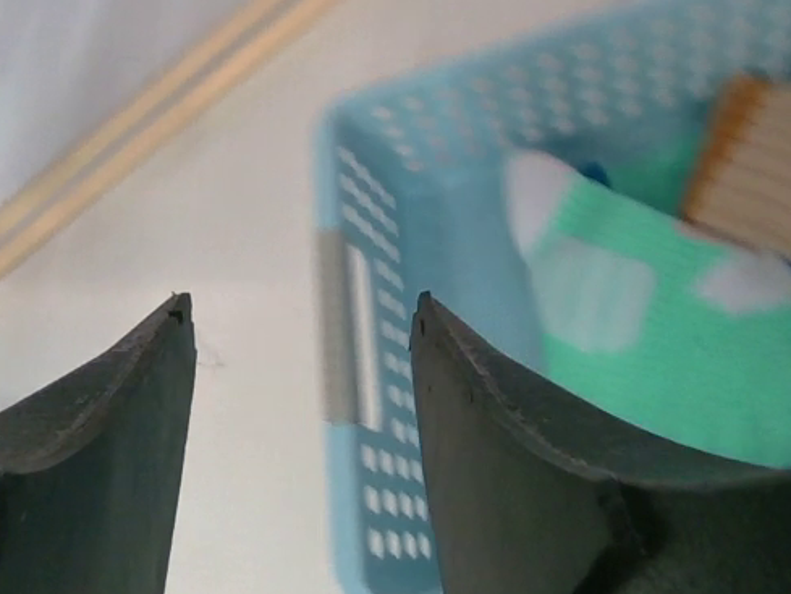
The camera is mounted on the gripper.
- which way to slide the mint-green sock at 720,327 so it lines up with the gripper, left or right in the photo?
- left
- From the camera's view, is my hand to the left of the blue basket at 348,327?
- yes
